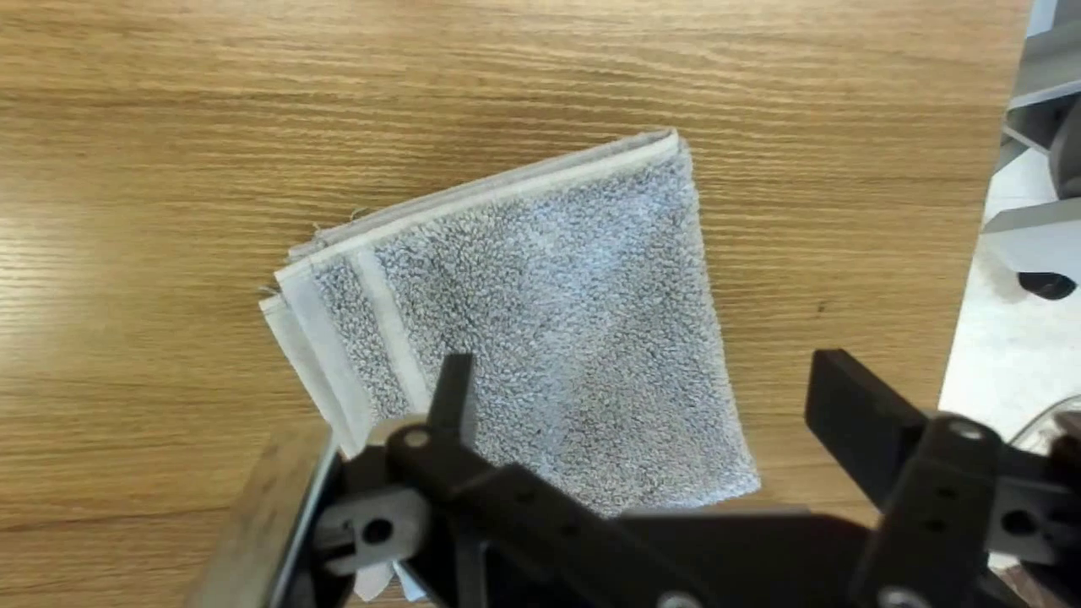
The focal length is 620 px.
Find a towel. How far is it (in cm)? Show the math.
Pixel: (530, 268)
Edges: (311, 396), (714, 310)
Apparent size = sqrt((714 - 311)**2 + (396 - 310)**2) = 412 px
Real size ~ 17.8 cm
Distance = focal length * real size / apparent size = 620 * 17.8 / 412 = 26.8 cm
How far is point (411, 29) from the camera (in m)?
0.24
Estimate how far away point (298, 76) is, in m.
0.24
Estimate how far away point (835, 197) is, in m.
0.27
